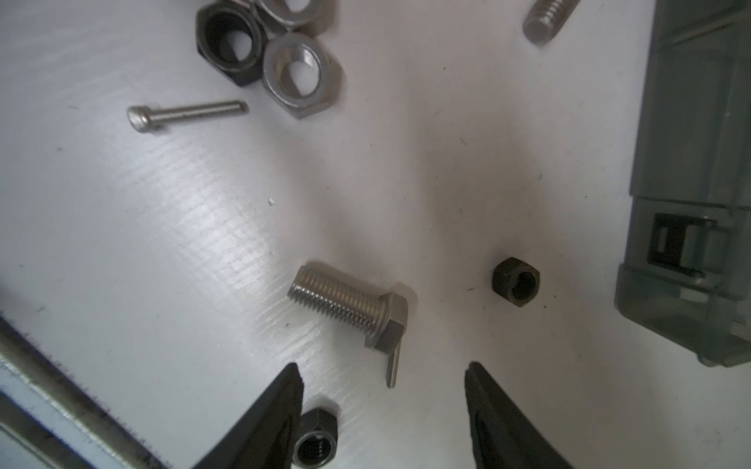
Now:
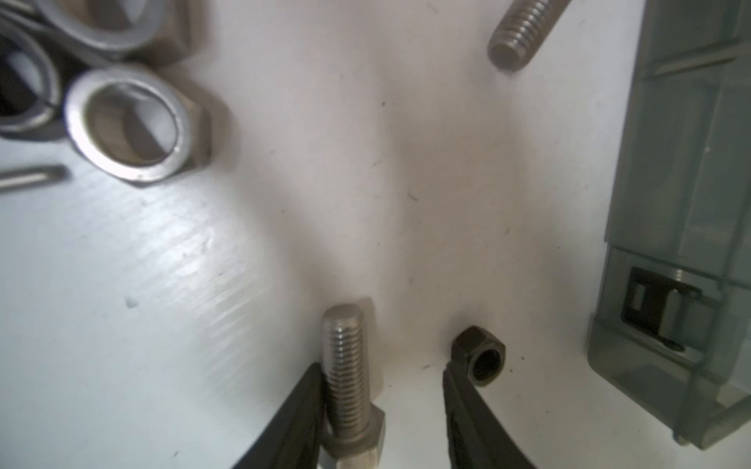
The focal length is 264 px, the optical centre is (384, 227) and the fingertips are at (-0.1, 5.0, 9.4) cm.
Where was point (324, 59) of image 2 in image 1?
[405, 35]
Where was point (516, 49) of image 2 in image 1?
[547, 23]
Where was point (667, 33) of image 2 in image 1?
[677, 10]
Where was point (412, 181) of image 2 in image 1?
[463, 129]
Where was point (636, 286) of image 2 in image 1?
[659, 229]
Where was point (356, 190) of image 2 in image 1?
[422, 133]
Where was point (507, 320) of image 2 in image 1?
[541, 258]
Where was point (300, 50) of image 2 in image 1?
[390, 28]
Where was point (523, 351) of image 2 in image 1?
[555, 290]
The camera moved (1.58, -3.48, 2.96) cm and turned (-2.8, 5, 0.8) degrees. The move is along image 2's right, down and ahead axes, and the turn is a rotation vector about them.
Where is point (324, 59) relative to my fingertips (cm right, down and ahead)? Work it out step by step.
Match in image 1: (405, 35)
Lens distortion: small
With the camera's turn undone = (405, 35) rotated by (2.8, -5, -0.8) degrees = (379, 15)
Disparity in x = 379 - 324 = 55 px
Pixels from centre = 379 - 384 = -5 px
Depth = (focal length * move right - pixels from centre * move ahead) / disparity = (264 * 1.58 - (-5) * 2.96) / 55 = (417.12 - (-14.8)) / 55 = 431.92 / 55 = 7.9 cm
Right of the camera ~ -1.8 cm
Down from the camera ~ -4.7 cm
From the fingertips = (right, down, depth) - fingertips = (-1.8, -4.7, 7.9) - (-0.1, 5.0, 9.4) = (-1.7, -9.7, -1.5) cm
Between the fingers? no
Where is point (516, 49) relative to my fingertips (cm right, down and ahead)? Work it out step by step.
Match in image 1: (547, 23)
Lens distortion: small, but non-square pixels can throw off triangulation
Estimated depth ~ 8.6 cm
Right of the camera ~ 4.3 cm
Down from the camera ~ -5.4 cm
From the fingertips = (right, down, depth) - fingertips = (4.3, -5.4, 8.6) - (-0.1, 5.0, 9.4) = (4.4, -10.4, -0.8) cm
Between the fingers? no
